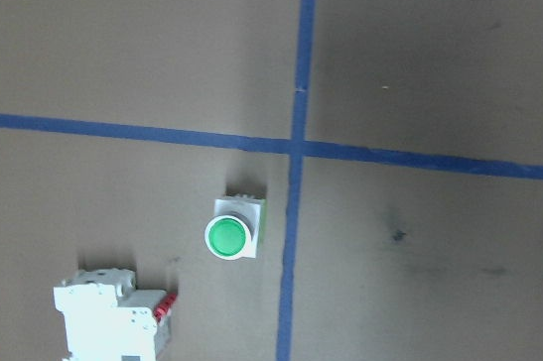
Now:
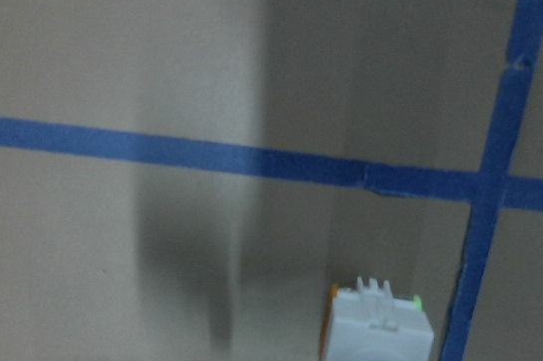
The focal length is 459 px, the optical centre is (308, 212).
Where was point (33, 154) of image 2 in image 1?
[81, 137]
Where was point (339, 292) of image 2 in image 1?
[225, 197]
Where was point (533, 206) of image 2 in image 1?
[319, 155]
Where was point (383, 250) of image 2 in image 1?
[250, 180]
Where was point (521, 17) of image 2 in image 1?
[300, 68]
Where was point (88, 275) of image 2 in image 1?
[106, 198]
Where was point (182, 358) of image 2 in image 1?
[153, 243]
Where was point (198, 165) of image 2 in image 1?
[159, 140]
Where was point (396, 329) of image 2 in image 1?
[243, 204]
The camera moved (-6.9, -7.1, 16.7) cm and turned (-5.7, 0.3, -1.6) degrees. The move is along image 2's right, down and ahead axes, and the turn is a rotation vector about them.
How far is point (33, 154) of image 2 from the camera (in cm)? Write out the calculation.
Same point in image 1: (81, 137)
Lens distortion: small
Without the rotation = (81, 137) rotated by (5.7, -0.3, 1.6) degrees = (76, 82)
Disparity in y = 82 - 154 = -72 px
Pixels from centre = 82 - 212 = -130 px
Depth = (focal length · move down - pixels from centre · move ahead) / disparity = (459 · (-7.1) - (-130) · 16.7) / (-72) = (-3258.9 - (-2171)) / (-72) = -1087.9 / (-72) = 15.1 cm
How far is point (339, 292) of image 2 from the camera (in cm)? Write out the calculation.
Same point in image 1: (225, 197)
Lens distortion: small
Without the rotation = (225, 197) rotated by (5.7, -0.3, 1.6) degrees = (223, 149)
Disparity in y = 149 - 292 = -143 px
Pixels from centre = 149 - 212 = -63 px
Depth = (focal length · move down - pixels from centre · move ahead) / disparity = (459 · (-7.1) - (-63) · 16.7) / (-143) = (-3258.9 - (-1052.1)) / (-143) = -2206.8 / (-143) = 15.4 cm
